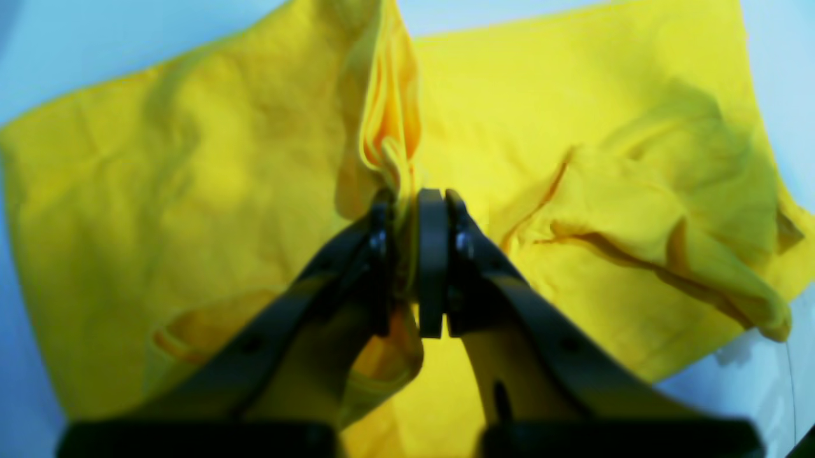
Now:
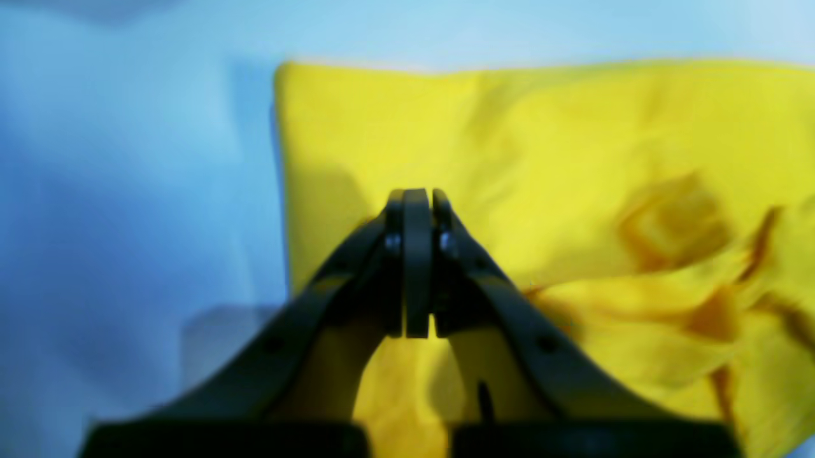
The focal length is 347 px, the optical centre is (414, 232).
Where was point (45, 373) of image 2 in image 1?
out of view
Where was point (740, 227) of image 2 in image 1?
[535, 170]
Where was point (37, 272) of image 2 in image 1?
out of view
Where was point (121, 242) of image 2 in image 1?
out of view
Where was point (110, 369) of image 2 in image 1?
out of view
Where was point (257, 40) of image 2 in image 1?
[25, 83]
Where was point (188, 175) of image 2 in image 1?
out of view
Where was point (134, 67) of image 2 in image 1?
out of view
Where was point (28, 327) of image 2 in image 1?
out of view
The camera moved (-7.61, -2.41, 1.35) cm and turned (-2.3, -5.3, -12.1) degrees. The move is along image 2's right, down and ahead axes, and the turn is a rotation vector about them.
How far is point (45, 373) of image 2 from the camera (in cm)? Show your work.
In image 1: out of view, so can't triangulate
Estimated depth ≈ 13.4 cm
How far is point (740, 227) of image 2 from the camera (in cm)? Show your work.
In image 1: (535, 170)
Lens distortion: small
Without the rotation = (535, 170) rotated by (2.3, 5.3, 12.1) degrees = (586, 184)
Disparity in x = 586 - 740 = -154 px
Pixels from centre = 586 - 414 = 172 px
Depth = (focal length · move right - pixels from centre · move ahead) / disparity = (347 · (-7.61) - 172 · 1.35) / (-154) = (-2640.67 - 232.2) / (-154) = -2872.87 / (-154) = 18.7 cm
